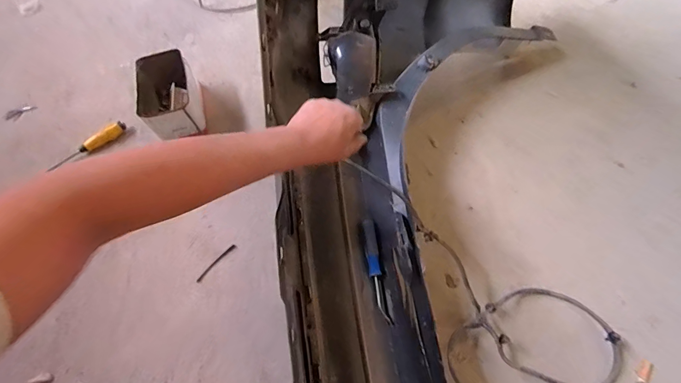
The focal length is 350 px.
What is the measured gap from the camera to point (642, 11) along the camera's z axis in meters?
0.89

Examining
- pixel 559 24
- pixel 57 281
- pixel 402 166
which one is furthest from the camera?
pixel 559 24

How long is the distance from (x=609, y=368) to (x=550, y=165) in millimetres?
376

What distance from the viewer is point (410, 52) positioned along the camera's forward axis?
78.5cm

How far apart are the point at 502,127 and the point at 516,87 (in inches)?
4.46

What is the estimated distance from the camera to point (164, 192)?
29.9 cm

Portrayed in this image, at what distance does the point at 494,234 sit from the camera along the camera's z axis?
2.211 ft

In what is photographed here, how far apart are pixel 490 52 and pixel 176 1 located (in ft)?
2.93

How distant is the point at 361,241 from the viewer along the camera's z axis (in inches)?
25.39

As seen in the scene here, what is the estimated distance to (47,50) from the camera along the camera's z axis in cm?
97.1

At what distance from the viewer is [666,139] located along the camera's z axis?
0.74 m

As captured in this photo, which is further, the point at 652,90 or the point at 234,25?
the point at 234,25

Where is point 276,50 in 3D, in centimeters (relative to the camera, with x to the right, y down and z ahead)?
(-12.6, -27.5, 69.1)

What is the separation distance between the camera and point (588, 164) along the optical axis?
29.25 inches

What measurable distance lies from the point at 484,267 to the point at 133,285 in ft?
2.15

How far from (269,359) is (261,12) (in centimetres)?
59.3

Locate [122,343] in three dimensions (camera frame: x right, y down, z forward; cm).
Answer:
(-38.8, 27.1, 63.0)

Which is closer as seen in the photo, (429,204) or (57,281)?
(57,281)

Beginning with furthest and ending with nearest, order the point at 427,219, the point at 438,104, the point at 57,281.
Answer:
1. the point at 438,104
2. the point at 427,219
3. the point at 57,281

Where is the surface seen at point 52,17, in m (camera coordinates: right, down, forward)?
(-0.820, -0.495, 1.008)

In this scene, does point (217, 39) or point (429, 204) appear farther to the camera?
point (217, 39)

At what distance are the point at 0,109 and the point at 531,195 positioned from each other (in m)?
1.25

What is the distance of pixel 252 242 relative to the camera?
69.7cm
